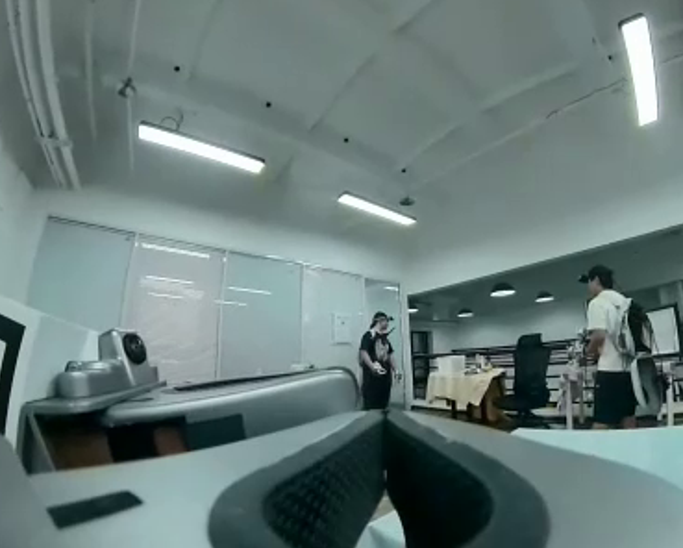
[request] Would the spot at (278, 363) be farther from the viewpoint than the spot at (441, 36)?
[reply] Yes.
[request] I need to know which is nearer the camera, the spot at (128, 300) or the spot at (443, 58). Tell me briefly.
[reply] It looks like the spot at (443, 58) is nearer.
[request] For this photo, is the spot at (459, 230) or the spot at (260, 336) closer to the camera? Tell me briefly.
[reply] The spot at (260, 336) is in front.
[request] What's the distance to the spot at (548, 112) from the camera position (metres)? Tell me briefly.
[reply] It's about 2.49 m away.
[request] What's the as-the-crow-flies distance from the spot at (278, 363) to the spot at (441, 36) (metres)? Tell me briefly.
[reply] They're about 3.97 m apart.
